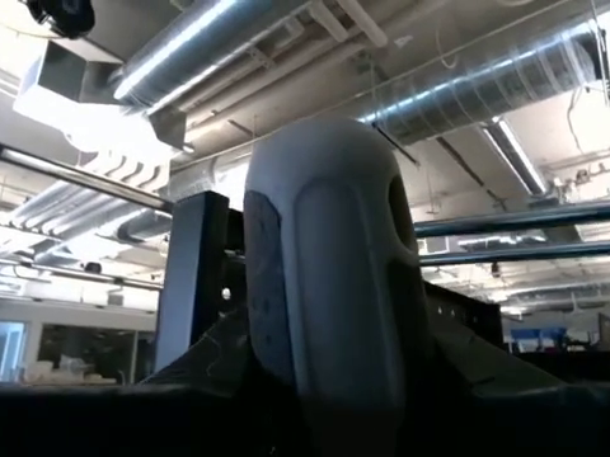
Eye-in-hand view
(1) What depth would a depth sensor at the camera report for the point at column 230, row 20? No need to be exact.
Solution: About 1.8 m.
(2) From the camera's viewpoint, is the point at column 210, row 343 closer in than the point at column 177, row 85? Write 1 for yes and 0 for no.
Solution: 1
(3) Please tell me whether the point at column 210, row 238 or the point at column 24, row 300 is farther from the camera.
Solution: I'd go with the point at column 24, row 300.
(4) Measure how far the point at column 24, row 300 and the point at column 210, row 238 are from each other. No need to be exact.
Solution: Close to 5.5 m.
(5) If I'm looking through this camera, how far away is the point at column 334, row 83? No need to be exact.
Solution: 3.0 m, roughly.
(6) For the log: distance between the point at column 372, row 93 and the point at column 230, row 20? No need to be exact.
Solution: roughly 1.3 m
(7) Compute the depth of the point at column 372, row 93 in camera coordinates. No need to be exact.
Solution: 2.8 m from the camera.
